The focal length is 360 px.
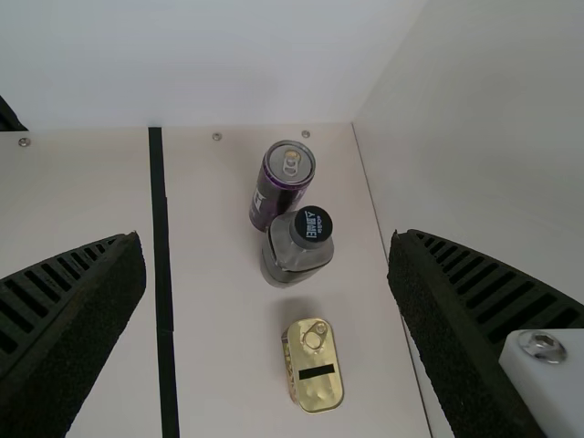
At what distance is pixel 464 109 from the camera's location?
36.1cm

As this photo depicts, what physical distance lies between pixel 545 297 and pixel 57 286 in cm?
10.9

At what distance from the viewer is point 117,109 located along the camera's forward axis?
0.479m

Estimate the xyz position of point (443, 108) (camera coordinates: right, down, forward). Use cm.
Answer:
(16.5, -12.1, 39.2)

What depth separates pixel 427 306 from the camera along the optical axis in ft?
0.281

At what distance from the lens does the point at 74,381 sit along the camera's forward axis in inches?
2.95

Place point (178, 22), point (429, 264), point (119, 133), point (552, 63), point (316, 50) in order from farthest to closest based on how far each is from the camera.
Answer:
point (119, 133) > point (316, 50) > point (178, 22) > point (552, 63) > point (429, 264)

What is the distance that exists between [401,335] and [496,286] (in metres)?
0.449

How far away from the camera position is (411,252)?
0.099 meters

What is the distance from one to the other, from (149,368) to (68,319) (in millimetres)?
392

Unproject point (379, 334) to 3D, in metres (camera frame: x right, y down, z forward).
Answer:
(0.118, 0.158, 0.487)

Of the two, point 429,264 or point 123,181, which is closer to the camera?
point 429,264

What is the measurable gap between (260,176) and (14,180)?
0.331 m

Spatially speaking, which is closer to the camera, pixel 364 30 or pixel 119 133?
pixel 364 30

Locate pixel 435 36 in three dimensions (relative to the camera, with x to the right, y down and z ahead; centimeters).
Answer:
(15.7, -20.0, 39.1)

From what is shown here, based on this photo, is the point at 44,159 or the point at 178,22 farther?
the point at 44,159

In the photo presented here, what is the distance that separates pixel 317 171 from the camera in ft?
1.836

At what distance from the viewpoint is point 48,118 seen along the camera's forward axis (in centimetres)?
47.2

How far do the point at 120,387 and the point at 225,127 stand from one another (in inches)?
14.79

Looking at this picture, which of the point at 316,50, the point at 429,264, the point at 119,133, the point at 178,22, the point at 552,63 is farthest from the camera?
the point at 119,133

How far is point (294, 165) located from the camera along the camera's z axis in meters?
0.377

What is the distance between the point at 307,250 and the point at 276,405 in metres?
0.209

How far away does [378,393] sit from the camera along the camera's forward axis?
18.06 inches
